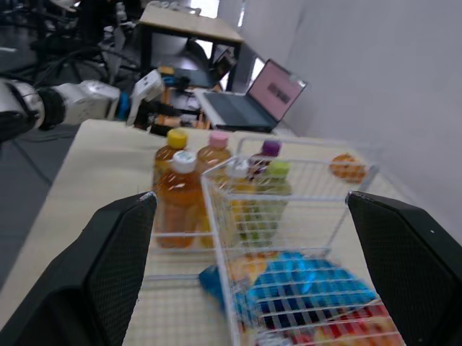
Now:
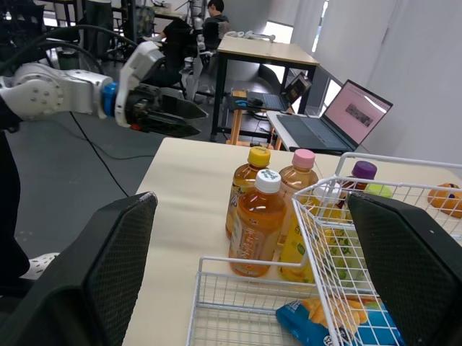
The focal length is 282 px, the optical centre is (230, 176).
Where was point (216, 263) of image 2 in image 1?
hidden
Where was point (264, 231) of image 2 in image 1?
[183, 206]
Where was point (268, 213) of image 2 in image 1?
[185, 190]
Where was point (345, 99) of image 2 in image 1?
[266, 77]
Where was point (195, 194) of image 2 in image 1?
[119, 176]
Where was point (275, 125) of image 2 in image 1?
[202, 103]
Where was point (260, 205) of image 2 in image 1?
[179, 183]
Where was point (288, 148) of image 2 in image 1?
[214, 126]
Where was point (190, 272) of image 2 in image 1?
hidden
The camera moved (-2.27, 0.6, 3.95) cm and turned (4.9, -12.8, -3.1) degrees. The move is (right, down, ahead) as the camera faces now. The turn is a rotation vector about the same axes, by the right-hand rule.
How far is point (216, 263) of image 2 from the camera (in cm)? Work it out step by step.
Match in image 1: hidden, so can't triangulate
Estimated depth ≈ 42.7 cm
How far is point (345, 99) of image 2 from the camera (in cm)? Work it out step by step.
Match in image 1: (266, 77)
Lens distortion: small
Corrected for the turn = (266, 77) rotated by (-4.9, 12.8, 3.1) degrees = (336, 103)
Disparity in x = 336 − 345 = -9 px, too small to triangulate
Estimated depth ≈ 116.8 cm
